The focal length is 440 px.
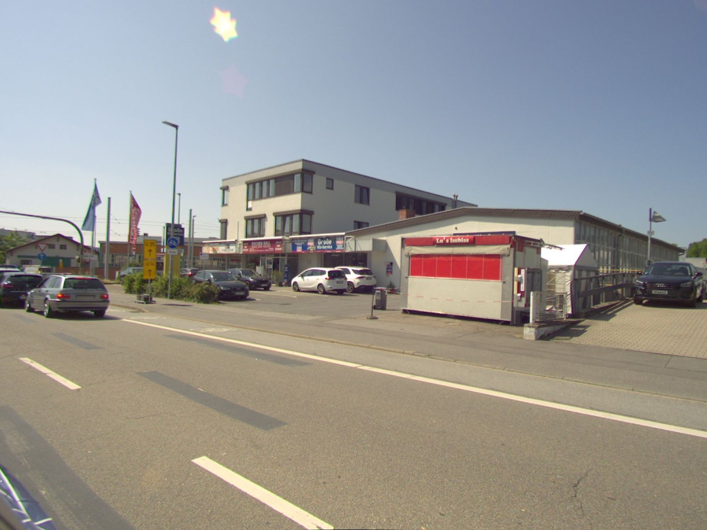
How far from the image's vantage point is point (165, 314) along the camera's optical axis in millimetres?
18340

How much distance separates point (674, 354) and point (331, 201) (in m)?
33.5

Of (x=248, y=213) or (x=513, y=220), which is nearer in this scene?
(x=513, y=220)

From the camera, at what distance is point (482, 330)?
41.6 feet

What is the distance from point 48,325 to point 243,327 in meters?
5.53

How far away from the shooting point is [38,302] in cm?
1509

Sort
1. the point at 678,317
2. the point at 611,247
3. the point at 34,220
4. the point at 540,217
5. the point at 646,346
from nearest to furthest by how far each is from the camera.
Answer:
1. the point at 646,346
2. the point at 678,317
3. the point at 540,217
4. the point at 611,247
5. the point at 34,220

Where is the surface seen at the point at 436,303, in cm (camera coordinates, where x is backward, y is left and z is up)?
(-1543, -292, -131)

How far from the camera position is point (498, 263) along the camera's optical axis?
13.9 m

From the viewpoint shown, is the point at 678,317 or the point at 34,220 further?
the point at 34,220

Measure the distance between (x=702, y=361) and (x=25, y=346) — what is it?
43.7ft

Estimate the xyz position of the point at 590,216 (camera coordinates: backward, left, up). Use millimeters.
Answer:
(-22329, -12064, 2400)

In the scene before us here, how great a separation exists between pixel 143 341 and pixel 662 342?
1195 cm

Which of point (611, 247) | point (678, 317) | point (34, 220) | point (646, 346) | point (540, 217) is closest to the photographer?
point (646, 346)

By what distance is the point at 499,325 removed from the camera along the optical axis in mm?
13904

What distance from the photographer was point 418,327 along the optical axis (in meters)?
13.2

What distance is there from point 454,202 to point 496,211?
101ft

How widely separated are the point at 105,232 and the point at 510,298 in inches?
1567

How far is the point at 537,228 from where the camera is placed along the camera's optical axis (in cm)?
2351

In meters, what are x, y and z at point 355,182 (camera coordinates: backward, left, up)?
(-42.80, -0.20, 7.80)

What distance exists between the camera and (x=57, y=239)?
75961 mm

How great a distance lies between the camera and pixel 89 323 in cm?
1381

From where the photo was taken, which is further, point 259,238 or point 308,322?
point 259,238
